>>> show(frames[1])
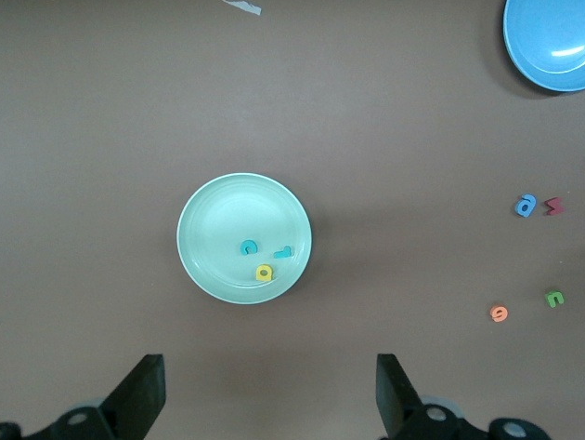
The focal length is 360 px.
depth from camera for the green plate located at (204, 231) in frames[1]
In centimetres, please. 54.8 cm.
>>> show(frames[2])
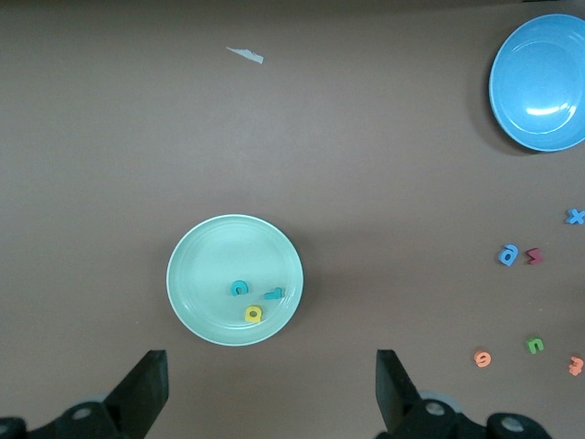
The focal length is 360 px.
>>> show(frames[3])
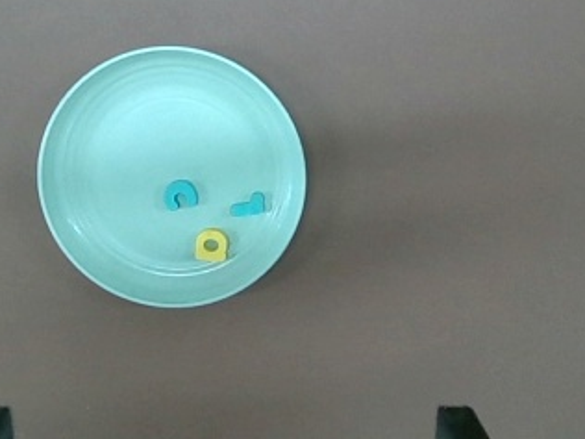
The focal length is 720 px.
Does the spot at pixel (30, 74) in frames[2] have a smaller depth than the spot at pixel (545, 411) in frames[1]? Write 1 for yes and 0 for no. 1
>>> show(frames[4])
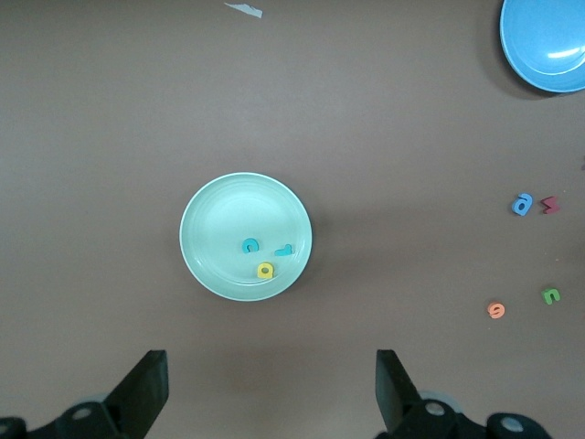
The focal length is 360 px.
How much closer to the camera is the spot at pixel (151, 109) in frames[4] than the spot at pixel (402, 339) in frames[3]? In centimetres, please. 8.3 cm.
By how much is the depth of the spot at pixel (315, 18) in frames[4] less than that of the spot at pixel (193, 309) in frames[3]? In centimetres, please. 8.3 cm.
